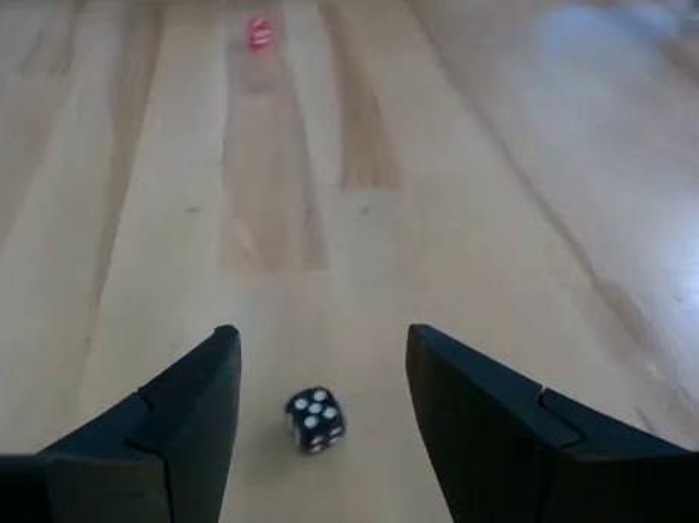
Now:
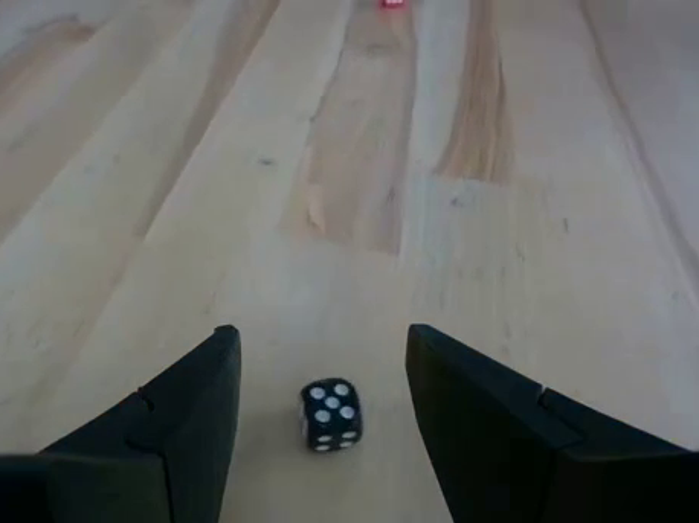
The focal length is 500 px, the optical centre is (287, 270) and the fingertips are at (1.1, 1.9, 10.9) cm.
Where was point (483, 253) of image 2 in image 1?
[397, 250]
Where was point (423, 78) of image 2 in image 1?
[306, 107]
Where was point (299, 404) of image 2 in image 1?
[285, 417]
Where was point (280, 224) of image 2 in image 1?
[220, 262]
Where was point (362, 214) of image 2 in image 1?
[289, 238]
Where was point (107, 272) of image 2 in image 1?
[76, 339]
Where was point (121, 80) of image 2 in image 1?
[26, 159]
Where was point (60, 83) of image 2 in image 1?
out of view
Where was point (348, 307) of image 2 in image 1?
[302, 323]
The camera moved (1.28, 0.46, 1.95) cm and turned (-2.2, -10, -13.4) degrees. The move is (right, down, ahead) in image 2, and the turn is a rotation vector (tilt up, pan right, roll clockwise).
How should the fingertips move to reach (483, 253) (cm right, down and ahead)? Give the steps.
Same point in image 1: (397, 250)
Lens distortion: small
Corrected for the turn = (397, 250) rotated by (2.2, 10, 13.4) degrees = (497, 267)
Shift in x = 497 - 483 = 14 px
Pixels from centre = 497 - 287 = 210 px
Depth = (focal length · move right - pixels from centre · move ahead) / shift = (500 · 1.28 - 210 · 1.95) / 14 = (640 - 409.5) / 14 = 230.5 / 14 = 16.5 cm
Right of the camera = (x - centre x) · depth / focal length = (483 - 287) · 16.5 / 500 = 6.5 cm
Down from the camera = (y - centre y) · depth / focal length = (253 - 270) · 16.5 / 500 = -0.6 cm
From the fingertips = (right, down, depth) - fingertips = (6.5, -0.6, 16.5) - (1.1, 1.9, 10.9) = (5.4, -2.5, 5.6) cm
Would the fingertips close on that exact spot? no
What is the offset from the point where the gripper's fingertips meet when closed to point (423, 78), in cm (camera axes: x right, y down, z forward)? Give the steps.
Same point in image 1: (306, 107)
Lens distortion: small
Corrected for the turn = (306, 107) rotated by (2.2, 10, 13.4) degrees = (437, 100)
Shift in y = 100 - 78 = 22 px
Pixels from centre = 100 - 270 = -170 px
Depth = (focal length · move down - pixels from centre · move ahead) / shift = (500 · 0.46 - (-170) · 1.95) / 22 = (230 - (-331.5)) / 22 = 561.5 / 22 = 25.5 cm
Right of the camera = (x - centre x) · depth / focal length = (423 - 287) · 25.5 / 500 = 6.9 cm
Down from the camera = (y - centre y) · depth / focal length = (78 - 270) · 25.5 / 500 = -9.8 cm
From the fingertips = (right, down, depth) - fingertips = (6.9, -9.8, 25.5) - (1.1, 1.9, 10.9) = (5.8, -11.7, 14.6) cm
Would the fingertips close on that exact spot? no
